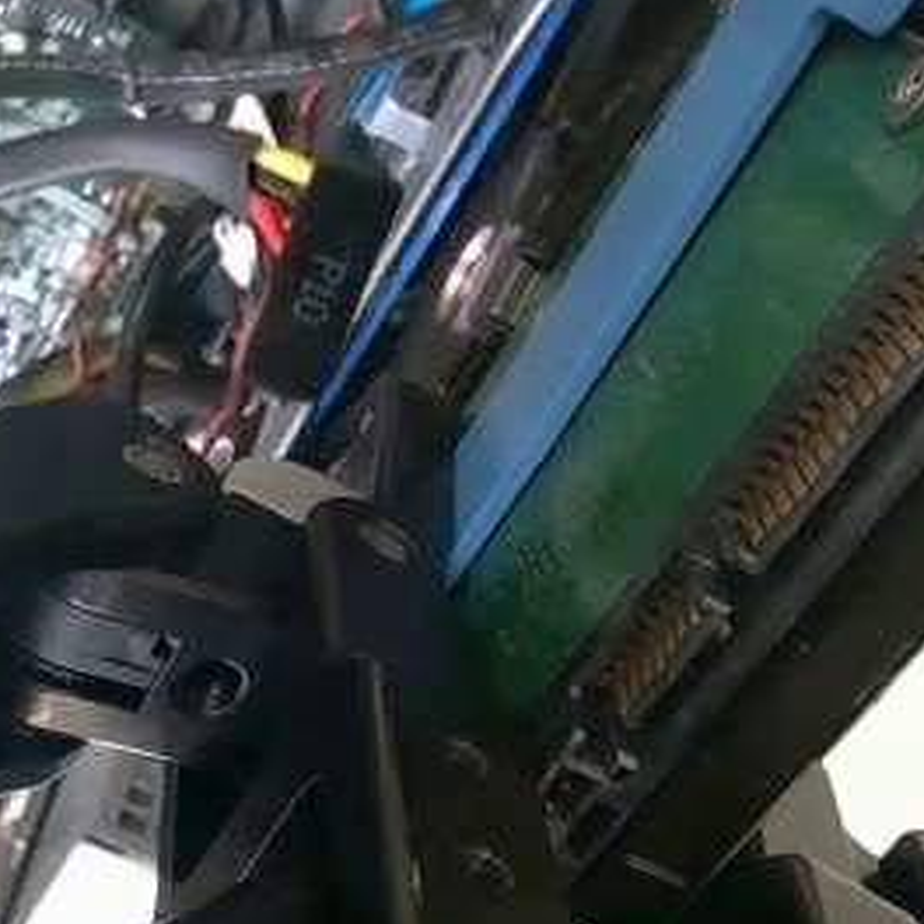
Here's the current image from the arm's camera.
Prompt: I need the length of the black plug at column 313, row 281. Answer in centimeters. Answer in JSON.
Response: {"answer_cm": 2.3}

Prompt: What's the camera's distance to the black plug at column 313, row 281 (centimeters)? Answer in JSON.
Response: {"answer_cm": 12.8}

